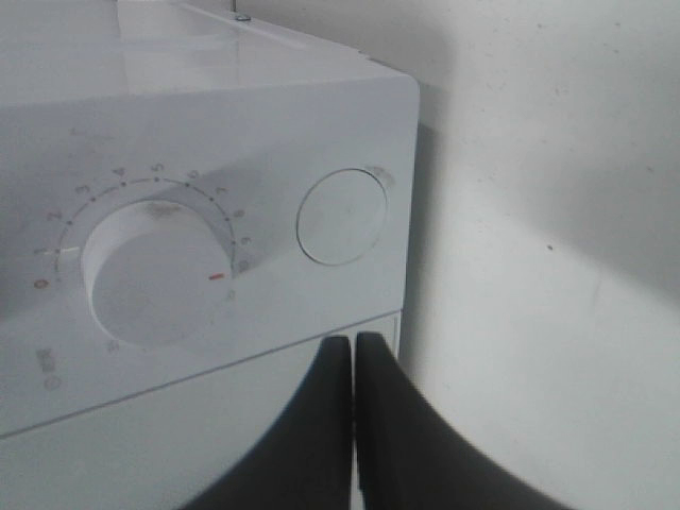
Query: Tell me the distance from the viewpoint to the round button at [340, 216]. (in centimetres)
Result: 17.6
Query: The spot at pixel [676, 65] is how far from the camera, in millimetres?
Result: 120
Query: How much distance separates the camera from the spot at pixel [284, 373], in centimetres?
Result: 19.6
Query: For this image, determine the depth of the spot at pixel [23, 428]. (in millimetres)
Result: 160
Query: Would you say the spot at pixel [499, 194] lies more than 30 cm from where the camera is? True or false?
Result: False
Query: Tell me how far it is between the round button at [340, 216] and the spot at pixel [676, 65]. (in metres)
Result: 0.099
